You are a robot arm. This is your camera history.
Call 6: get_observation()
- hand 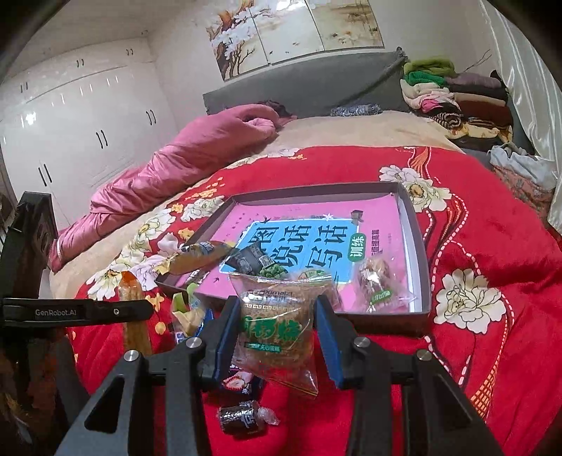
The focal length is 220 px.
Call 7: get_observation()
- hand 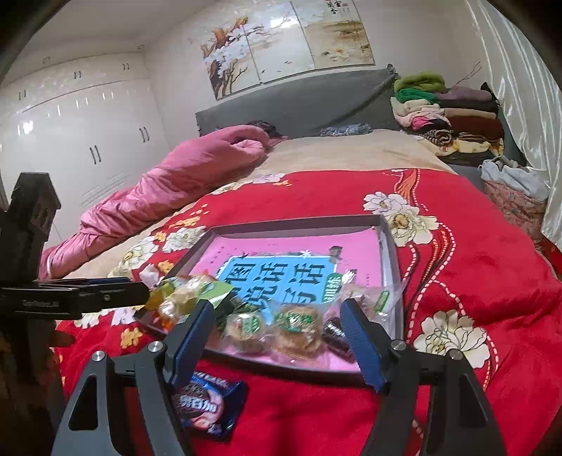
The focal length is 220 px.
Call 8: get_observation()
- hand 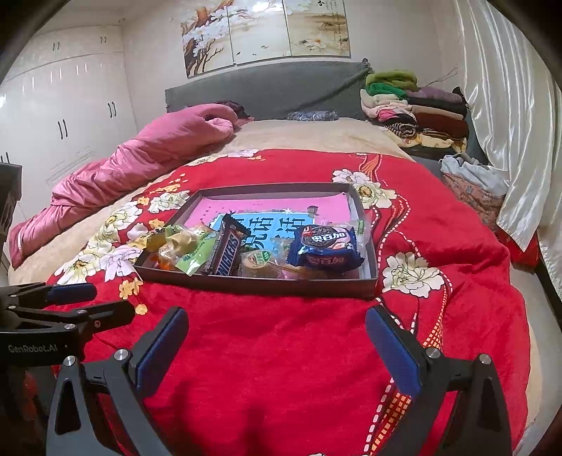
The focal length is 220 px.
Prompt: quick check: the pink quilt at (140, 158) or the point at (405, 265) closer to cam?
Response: Measured from the camera, the closer of the pink quilt at (140, 158) and the point at (405, 265) is the point at (405, 265).

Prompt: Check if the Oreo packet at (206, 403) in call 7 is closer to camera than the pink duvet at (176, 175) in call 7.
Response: yes

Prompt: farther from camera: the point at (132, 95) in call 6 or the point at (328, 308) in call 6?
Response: Of the two, the point at (132, 95) in call 6 and the point at (328, 308) in call 6, the farther is the point at (132, 95) in call 6.

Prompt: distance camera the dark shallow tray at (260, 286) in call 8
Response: Judging by eye, the dark shallow tray at (260, 286) in call 8 is 21.3 cm from the camera.

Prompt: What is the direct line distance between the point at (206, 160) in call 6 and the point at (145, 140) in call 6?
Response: The point at (145, 140) in call 6 lies at a distance from the point at (206, 160) in call 6 of about 207.8 cm.

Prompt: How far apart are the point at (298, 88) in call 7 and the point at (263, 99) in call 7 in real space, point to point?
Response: As the crow flies, the point at (298, 88) in call 7 to the point at (263, 99) in call 7 is 37.3 cm.

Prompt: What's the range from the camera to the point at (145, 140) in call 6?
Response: The camera is separated from the point at (145, 140) in call 6 by 204.2 cm.

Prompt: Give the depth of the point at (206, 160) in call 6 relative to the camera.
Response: The distance between the lens and the point at (206, 160) in call 6 is 77.8 cm.

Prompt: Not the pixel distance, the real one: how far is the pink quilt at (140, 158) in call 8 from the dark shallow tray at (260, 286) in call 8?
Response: The direct distance between the pink quilt at (140, 158) in call 8 and the dark shallow tray at (260, 286) in call 8 works out to 77.0 cm.

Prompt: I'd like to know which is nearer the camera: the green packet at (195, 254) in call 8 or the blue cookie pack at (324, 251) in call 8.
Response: Of the blue cookie pack at (324, 251) in call 8 and the green packet at (195, 254) in call 8, the one nearer the lens is the blue cookie pack.

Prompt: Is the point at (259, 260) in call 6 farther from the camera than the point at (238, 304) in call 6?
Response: yes

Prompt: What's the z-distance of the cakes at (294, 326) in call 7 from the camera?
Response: The distance between the lens and the cakes at (294, 326) in call 7 is 17.3 cm.

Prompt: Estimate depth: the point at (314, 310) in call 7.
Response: The camera's distance to the point at (314, 310) in call 7 comes out to 18.3 cm.

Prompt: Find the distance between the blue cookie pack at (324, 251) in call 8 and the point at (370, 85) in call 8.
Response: Going straight from the blue cookie pack at (324, 251) in call 8 to the point at (370, 85) in call 8 covers 186.1 cm.

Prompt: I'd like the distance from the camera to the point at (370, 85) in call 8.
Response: The distance from the camera to the point at (370, 85) in call 8 is 128.9 cm.

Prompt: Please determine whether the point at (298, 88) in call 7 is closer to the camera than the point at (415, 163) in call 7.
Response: no

